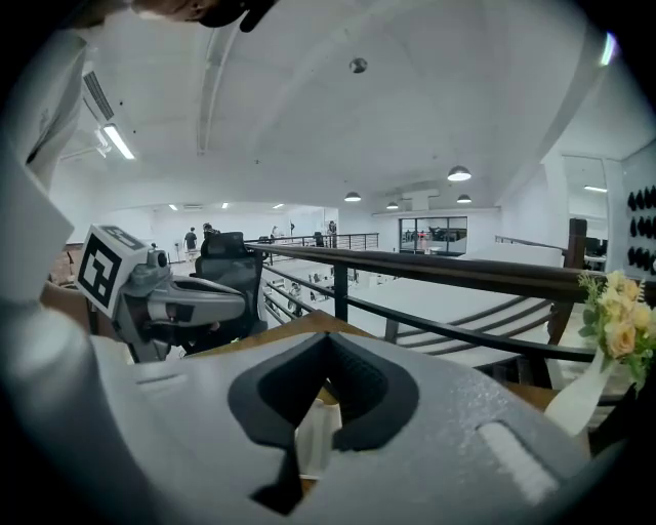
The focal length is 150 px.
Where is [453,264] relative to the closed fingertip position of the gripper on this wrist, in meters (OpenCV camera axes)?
(0.341, -0.036, 0.248)

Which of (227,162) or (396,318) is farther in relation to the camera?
(227,162)

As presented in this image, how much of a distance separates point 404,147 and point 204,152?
472.4 cm

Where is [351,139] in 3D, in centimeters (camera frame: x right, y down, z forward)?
(50.0, -276.5, 312.3)

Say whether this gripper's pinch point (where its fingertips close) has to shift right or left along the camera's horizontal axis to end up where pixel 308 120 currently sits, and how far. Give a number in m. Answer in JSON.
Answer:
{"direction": "left", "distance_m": 0.430}

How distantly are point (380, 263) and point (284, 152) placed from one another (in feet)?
14.13

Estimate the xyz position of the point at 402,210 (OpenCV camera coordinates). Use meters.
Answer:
(2.881, -1.874, 5.717)

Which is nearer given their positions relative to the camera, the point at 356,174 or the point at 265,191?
the point at 265,191

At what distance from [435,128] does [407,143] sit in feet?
2.45

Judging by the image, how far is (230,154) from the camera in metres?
2.94

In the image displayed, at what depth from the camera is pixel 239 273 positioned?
37.05 inches

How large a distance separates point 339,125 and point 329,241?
3818 mm

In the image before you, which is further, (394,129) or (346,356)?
(394,129)

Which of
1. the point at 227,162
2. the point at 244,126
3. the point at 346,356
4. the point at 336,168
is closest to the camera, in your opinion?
the point at 346,356

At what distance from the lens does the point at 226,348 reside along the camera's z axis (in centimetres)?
43.4

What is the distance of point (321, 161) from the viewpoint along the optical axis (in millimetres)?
4032

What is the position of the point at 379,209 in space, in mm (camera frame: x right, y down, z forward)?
(2086, -2012, 6172)

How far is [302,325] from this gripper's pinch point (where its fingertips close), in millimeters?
540

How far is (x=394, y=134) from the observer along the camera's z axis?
9.006 ft

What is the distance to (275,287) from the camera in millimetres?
1405

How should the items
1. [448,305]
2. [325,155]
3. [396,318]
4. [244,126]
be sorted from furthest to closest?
[325,155], [244,126], [448,305], [396,318]

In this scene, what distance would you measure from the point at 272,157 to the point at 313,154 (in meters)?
1.07

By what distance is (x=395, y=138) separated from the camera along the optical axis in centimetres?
287.5

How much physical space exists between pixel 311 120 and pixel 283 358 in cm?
376.8

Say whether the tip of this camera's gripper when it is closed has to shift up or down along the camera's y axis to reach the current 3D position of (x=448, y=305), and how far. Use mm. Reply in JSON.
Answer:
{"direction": "down", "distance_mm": 493}

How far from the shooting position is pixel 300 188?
14.061ft

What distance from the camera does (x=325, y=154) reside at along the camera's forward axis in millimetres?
3696
